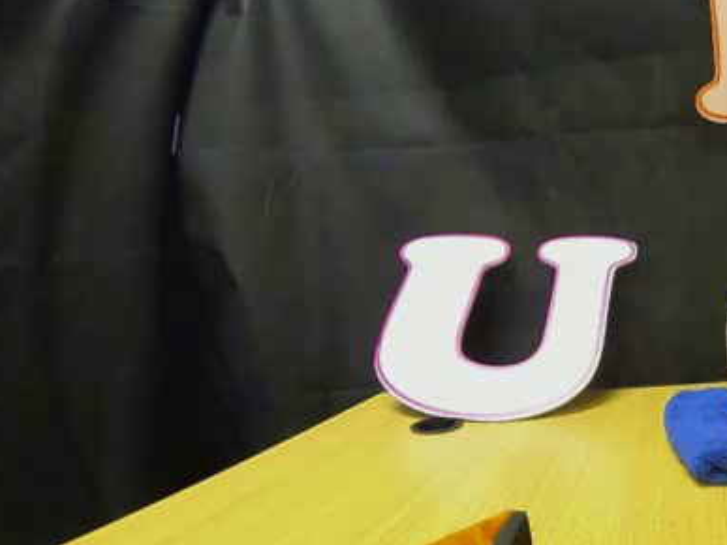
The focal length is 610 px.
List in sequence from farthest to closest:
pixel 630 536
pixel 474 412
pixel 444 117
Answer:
pixel 444 117 > pixel 474 412 > pixel 630 536

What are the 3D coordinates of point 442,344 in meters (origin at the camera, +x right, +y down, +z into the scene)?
(0.089, 0.093, 0.688)

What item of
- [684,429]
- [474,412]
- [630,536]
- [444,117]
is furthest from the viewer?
[444,117]

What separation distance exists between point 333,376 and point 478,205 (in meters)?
0.333

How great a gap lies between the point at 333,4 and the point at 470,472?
2.483 feet

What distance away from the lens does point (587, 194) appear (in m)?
0.701

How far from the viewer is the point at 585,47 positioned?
687mm

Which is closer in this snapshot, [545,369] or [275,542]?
[275,542]

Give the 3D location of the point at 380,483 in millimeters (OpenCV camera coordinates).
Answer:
(-1, 189, 469)

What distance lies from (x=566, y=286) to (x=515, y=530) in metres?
0.583

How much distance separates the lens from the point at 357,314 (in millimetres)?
832

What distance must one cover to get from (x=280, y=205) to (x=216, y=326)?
21.0 centimetres

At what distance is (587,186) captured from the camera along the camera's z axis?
700 mm

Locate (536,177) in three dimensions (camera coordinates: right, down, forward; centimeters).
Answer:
(21.6, -13.7, 73.2)

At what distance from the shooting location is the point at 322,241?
84.4 cm

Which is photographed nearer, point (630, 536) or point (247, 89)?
point (630, 536)

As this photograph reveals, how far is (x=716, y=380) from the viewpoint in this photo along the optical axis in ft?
2.088

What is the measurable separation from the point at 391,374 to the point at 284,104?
45.6cm

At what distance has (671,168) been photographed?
2.110 ft

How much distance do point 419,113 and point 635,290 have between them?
1.297 feet

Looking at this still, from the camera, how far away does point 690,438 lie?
0.386m

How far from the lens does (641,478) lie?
0.385 metres

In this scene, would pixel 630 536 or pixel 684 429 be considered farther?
pixel 684 429
